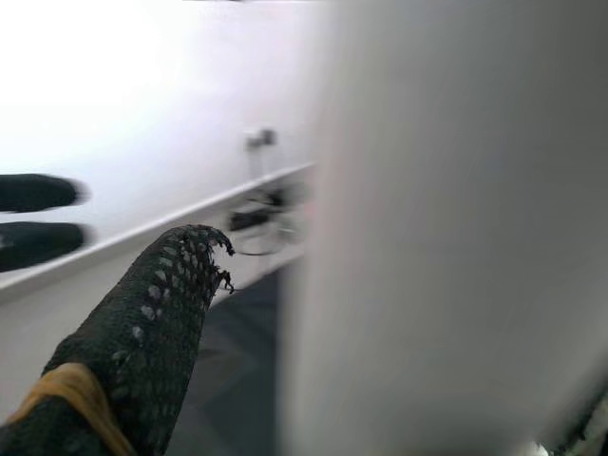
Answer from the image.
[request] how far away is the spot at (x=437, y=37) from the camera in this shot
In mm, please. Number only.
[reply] 86
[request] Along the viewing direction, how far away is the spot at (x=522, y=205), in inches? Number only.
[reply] 3.7
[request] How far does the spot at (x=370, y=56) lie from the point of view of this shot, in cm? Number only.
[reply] 9.3
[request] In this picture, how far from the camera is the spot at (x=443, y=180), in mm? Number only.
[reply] 96
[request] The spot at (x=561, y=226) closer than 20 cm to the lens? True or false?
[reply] true
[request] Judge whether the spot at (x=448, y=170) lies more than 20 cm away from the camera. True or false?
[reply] false
